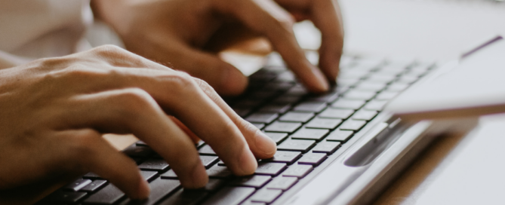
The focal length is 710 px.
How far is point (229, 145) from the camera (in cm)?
26.8
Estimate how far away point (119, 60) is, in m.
0.293
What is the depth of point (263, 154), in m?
0.280
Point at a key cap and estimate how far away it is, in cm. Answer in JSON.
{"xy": [251, 181], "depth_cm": 26.0}
